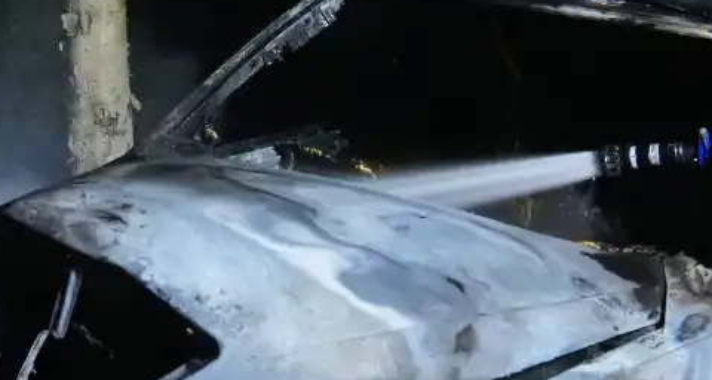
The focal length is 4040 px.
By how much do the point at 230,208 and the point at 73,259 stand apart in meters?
0.50

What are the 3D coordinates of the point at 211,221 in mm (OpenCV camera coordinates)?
(-315, 70, 8822)

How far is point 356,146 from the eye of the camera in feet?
38.8

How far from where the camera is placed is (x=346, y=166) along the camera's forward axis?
11573 mm

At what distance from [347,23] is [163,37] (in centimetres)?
1212

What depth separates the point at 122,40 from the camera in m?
13.8

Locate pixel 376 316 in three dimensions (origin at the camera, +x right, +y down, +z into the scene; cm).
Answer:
(4, 26, 840)

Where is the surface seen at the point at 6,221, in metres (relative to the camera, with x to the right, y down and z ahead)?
(-0.76, 0.07, 8.79)

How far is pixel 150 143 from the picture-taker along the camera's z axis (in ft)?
36.6

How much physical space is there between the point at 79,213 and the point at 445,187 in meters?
2.53

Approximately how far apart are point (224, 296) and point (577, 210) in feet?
9.30

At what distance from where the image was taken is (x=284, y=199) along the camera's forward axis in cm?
932

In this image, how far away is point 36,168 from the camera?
21171mm

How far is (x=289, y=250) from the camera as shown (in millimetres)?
8726

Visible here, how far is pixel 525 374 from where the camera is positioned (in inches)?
338

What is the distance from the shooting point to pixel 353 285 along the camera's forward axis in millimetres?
8562

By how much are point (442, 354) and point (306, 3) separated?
3175 mm

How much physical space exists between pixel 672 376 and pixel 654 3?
1.44 meters
